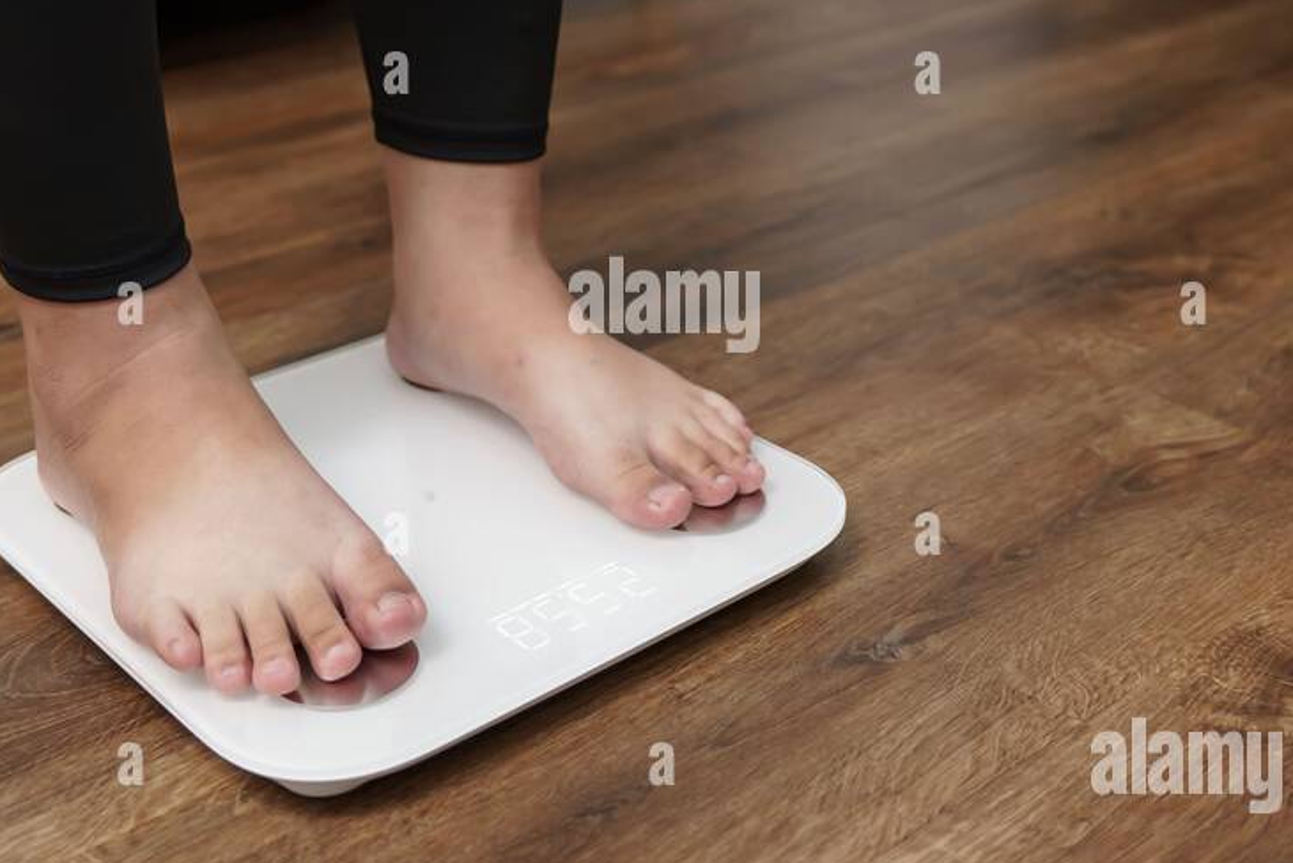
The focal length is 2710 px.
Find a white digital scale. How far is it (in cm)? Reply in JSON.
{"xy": [463, 559], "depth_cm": 100.9}
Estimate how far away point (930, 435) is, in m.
1.152
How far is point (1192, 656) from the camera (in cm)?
99.4
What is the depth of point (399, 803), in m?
0.912
